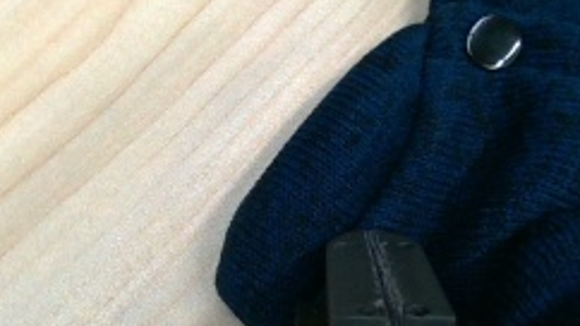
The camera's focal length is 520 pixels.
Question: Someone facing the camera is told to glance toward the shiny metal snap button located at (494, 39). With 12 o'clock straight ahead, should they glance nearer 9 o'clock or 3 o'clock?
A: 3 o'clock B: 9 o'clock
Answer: B

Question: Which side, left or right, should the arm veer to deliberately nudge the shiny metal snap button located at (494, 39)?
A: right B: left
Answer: A

